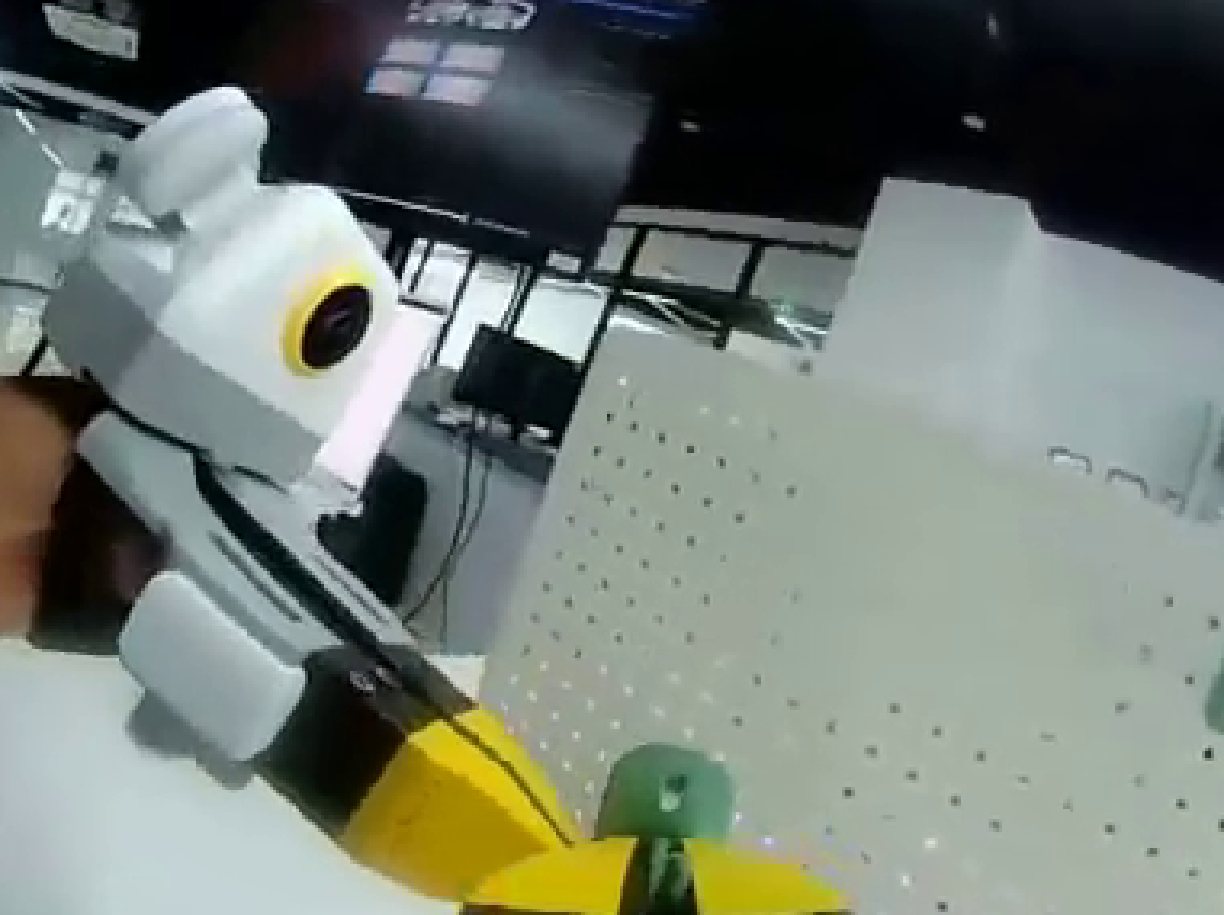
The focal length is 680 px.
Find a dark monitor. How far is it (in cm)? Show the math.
Location: (512, 377)
Opposite edges: (504, 419), (536, 345)
Size in the image = √((536 − 504)² + (419 − 345)²) = 81 px
True size ≈ 33.6 cm
Depth = focal length × true size / size in the image = 680 × 33.6 / 81 = 282.1 cm
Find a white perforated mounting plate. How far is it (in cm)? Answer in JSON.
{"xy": [946, 650], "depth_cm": 30.0}
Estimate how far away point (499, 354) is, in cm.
273.7
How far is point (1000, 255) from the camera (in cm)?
238.3
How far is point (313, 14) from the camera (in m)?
0.613
